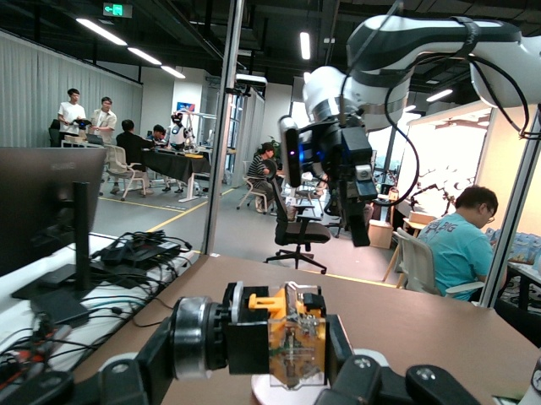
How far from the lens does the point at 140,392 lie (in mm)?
93

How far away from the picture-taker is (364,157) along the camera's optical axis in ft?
1.477

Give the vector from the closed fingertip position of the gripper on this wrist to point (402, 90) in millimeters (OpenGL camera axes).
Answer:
(220, 249, -362)

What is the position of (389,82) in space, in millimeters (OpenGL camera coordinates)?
(179, 192, -503)

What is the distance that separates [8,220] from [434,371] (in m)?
0.992

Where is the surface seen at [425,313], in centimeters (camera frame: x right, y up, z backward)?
(55.4, -39.0, -118.2)

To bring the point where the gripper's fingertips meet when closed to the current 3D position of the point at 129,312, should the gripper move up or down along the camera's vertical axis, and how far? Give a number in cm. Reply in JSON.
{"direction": "down", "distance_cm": 24.6}

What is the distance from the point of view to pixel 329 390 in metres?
0.092

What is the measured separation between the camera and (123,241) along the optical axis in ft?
4.174

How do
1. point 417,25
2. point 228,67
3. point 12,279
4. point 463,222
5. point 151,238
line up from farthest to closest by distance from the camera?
point 463,222
point 151,238
point 228,67
point 12,279
point 417,25

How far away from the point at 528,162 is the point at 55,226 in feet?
5.168

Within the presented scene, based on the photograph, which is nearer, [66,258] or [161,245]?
[66,258]

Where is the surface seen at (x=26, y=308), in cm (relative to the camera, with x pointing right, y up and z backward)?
(-66.3, -27.5, -87.3)

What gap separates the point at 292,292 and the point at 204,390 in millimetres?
642

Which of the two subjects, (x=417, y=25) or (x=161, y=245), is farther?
(x=161, y=245)

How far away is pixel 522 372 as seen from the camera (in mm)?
899

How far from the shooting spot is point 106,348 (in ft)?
2.539

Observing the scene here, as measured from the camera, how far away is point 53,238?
98.7cm

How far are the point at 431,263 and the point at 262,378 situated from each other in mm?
1326

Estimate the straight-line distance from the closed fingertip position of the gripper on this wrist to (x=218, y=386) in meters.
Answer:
0.630

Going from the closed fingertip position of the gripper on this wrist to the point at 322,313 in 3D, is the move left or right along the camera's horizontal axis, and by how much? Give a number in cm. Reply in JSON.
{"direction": "right", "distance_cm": 3.2}

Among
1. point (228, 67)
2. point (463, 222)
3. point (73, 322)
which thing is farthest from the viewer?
point (463, 222)

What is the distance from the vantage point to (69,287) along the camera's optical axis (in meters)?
1.024

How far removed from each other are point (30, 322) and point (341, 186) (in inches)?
33.52

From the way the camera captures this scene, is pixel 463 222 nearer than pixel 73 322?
No

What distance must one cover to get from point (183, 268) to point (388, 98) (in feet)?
3.562

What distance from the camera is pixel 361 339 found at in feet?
3.146
